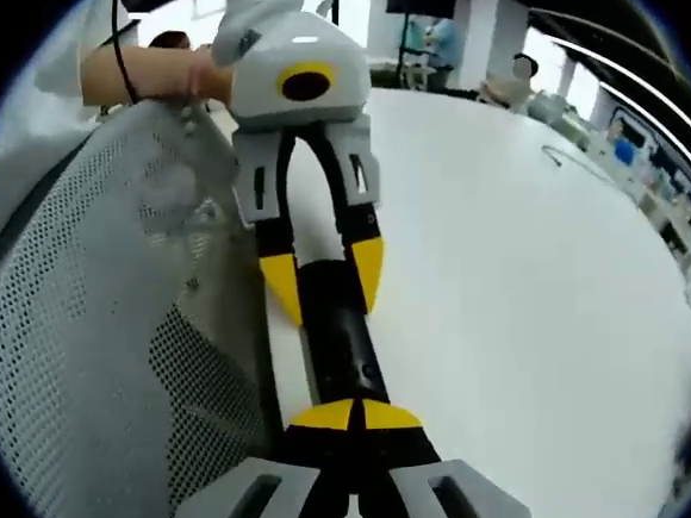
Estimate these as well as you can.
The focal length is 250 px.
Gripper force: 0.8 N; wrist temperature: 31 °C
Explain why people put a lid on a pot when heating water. A lid traps heat and steam, so the water boils faster.
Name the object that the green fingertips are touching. The fingertips are yellow and black, not green; they touch a dark cylindrical object.
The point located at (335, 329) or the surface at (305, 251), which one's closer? point located at (335, 329)
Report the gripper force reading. 0.8 N
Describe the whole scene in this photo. Two grippers with yellow and black fingertips meet at a dark cylindrical object over a large white table. A grey mesh container stands on the left, next to someone's arm. Other people and bright windows are visible in the background of the room.
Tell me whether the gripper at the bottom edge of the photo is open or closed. It looks closed, with its fingertips together.
